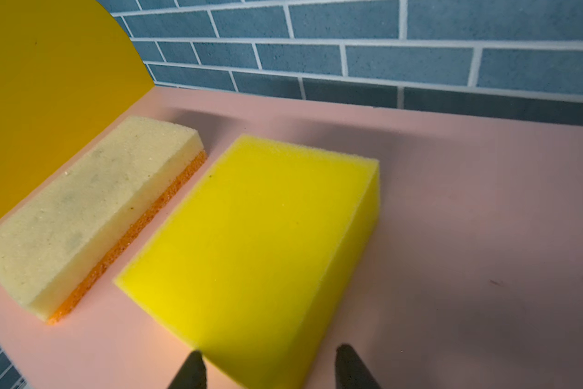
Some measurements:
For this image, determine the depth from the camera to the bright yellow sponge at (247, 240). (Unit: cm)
10.8
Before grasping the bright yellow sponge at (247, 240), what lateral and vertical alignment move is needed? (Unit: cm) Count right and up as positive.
-0.5, +2.2
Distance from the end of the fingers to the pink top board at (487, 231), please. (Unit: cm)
9.8
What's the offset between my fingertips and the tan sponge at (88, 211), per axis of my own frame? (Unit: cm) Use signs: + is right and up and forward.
-9.1, +0.2, +7.9
